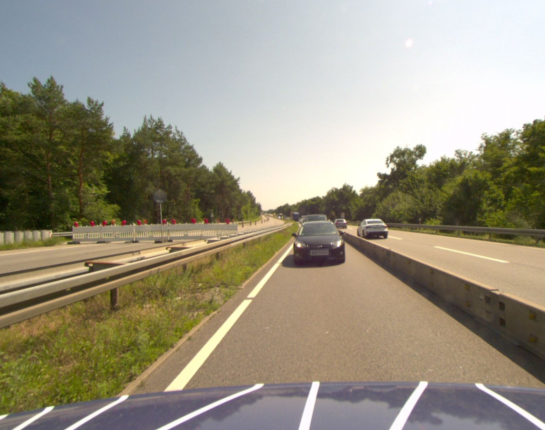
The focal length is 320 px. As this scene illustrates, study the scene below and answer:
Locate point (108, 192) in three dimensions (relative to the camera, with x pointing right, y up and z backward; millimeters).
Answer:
(-19325, 2618, -41977)

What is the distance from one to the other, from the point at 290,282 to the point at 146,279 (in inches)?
156

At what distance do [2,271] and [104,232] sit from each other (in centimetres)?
1085

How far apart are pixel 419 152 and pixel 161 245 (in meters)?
63.2

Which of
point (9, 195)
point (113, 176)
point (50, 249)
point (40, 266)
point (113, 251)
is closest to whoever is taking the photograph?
point (40, 266)

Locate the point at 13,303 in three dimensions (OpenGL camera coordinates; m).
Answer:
(-2.83, -1.00, -3.99)

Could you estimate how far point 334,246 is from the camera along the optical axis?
11.1 meters

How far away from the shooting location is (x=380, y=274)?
8.88m

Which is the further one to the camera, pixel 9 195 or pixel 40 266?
pixel 9 195

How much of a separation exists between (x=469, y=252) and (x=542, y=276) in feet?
19.8

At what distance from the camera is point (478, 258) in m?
11.2

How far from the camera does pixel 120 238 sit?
20.5 meters

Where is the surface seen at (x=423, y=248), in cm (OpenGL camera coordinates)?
(785, -171, -1547)

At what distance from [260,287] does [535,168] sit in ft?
72.7

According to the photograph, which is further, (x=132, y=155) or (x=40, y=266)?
(x=132, y=155)

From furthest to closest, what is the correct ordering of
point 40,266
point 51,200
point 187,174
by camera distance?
point 187,174, point 51,200, point 40,266

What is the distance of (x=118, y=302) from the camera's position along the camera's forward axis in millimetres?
5561

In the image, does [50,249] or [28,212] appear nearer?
[50,249]

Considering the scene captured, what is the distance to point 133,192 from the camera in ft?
151

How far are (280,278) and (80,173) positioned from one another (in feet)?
110

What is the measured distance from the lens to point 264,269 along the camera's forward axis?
35.2 ft

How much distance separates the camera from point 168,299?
18.8ft

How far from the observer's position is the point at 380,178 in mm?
72417
